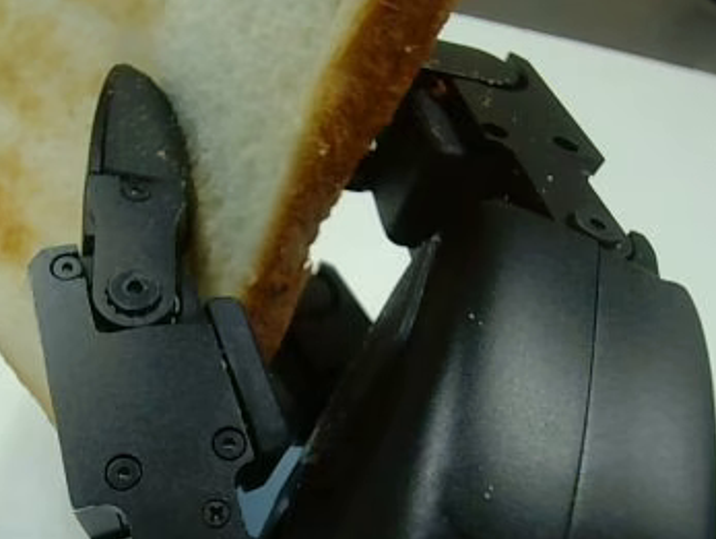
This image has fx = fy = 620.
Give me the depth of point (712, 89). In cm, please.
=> around 52.5 centimetres
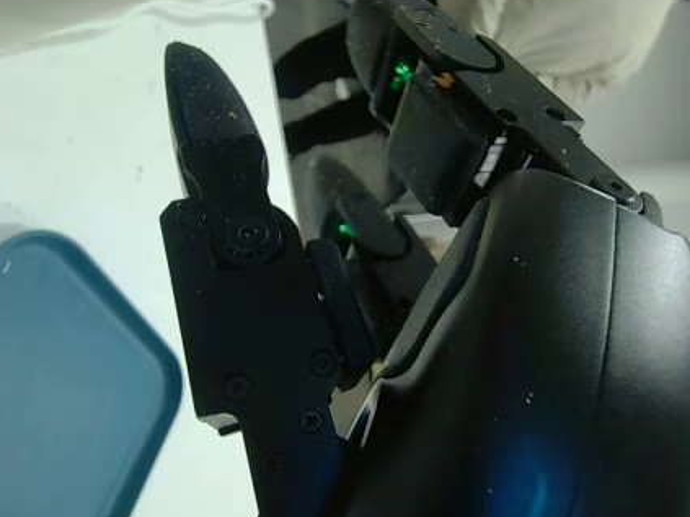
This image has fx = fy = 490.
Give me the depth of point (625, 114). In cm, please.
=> around 378.5 centimetres
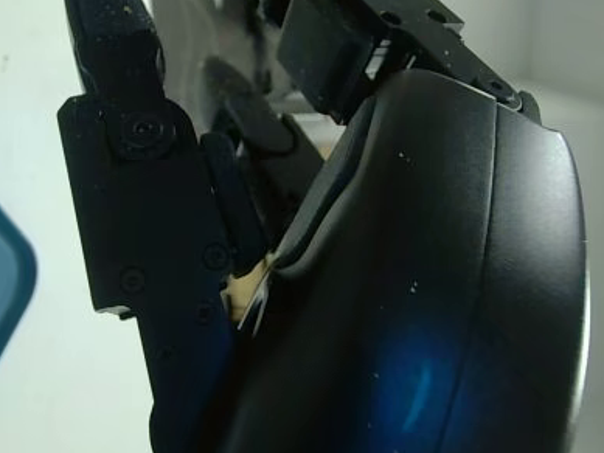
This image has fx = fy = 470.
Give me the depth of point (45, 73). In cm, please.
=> around 33.3 centimetres
